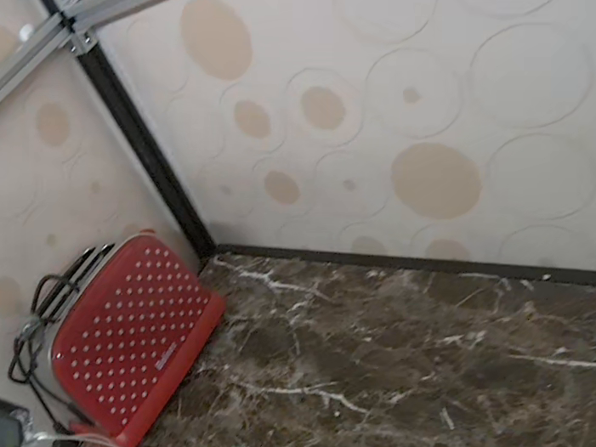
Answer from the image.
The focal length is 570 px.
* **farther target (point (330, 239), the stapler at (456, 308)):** No stapler in view
* **point (227, 393) observed depth:** 74.8 cm
* **further back: point (332, 281) or the red toaster at (130, 347):** Point (332, 281)
